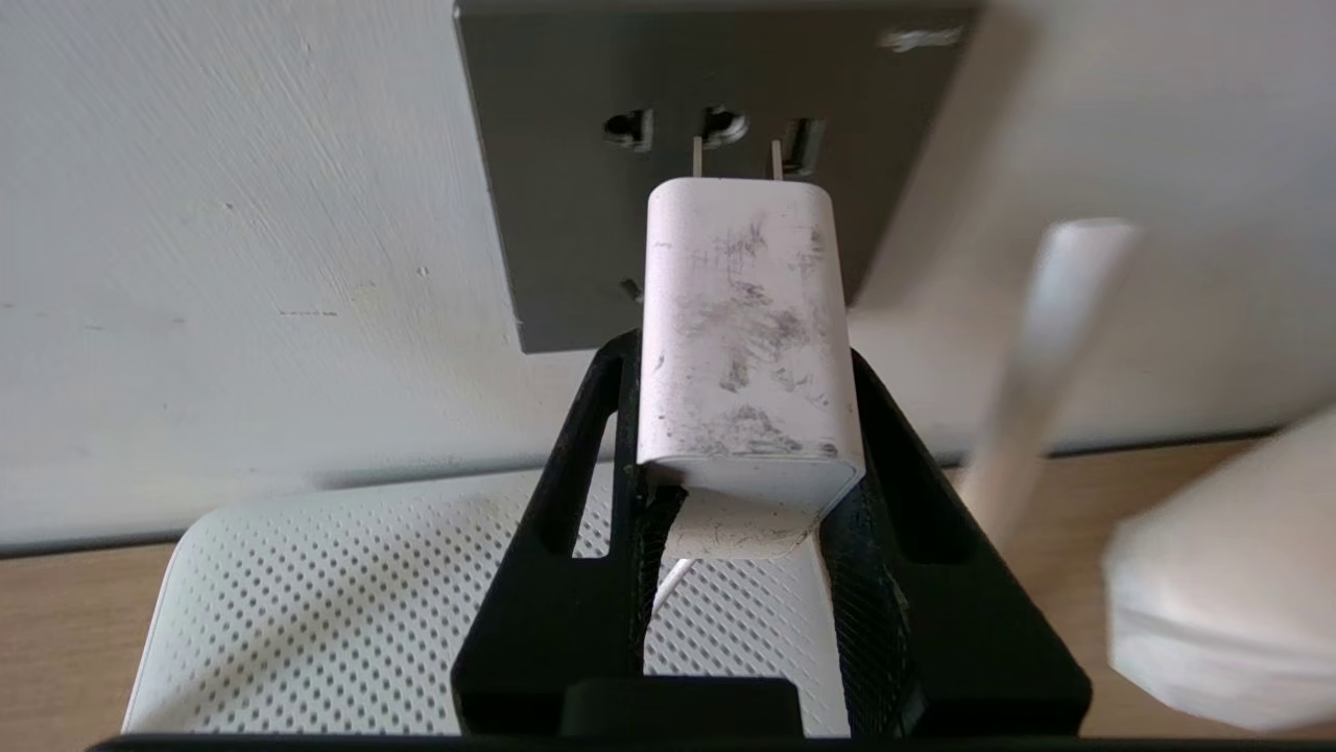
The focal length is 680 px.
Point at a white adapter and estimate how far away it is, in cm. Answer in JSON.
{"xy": [748, 408], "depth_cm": 9.2}
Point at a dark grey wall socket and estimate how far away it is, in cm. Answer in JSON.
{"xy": [610, 79], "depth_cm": 11.8}
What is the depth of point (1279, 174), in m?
0.173
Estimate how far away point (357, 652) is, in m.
0.208
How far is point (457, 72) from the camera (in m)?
0.123
